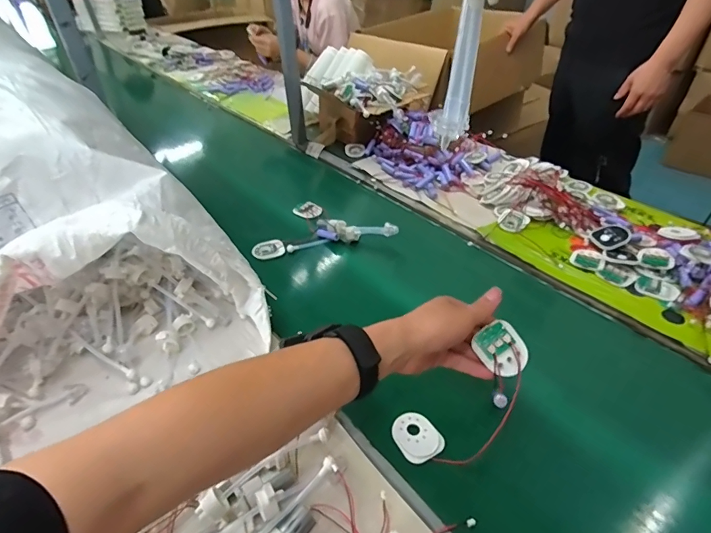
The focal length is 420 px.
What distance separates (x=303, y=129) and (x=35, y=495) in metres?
1.110

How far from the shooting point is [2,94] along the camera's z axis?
2.064ft

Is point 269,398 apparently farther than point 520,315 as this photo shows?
No

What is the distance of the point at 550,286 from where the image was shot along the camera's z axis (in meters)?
0.698

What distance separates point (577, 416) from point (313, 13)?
5.963ft

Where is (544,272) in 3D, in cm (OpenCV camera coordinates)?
(31.2, 1.0, 71.4)

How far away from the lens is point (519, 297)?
2.308 feet

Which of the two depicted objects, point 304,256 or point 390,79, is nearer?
point 304,256

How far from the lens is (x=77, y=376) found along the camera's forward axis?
0.573 metres

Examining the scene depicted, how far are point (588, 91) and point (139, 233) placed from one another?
1495 mm

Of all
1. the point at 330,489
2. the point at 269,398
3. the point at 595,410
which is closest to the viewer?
the point at 269,398

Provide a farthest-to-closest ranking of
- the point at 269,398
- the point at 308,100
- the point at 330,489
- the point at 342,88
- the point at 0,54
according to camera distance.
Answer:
the point at 308,100
the point at 342,88
the point at 0,54
the point at 330,489
the point at 269,398

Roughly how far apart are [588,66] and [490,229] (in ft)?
3.197

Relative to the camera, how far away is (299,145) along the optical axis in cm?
120.8

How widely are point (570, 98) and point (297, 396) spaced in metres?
1.596

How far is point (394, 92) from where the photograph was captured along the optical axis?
1.082 meters

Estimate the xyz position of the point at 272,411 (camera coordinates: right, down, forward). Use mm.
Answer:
(-62, 108, 315)

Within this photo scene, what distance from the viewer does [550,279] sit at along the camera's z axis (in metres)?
0.705

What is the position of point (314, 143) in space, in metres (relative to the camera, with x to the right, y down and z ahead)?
(-0.114, -0.339, 1.160)

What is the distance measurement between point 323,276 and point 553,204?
47.3 centimetres

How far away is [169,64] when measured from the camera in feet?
6.812

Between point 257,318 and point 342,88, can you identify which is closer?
point 257,318

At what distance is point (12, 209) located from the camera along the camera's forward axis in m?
0.541
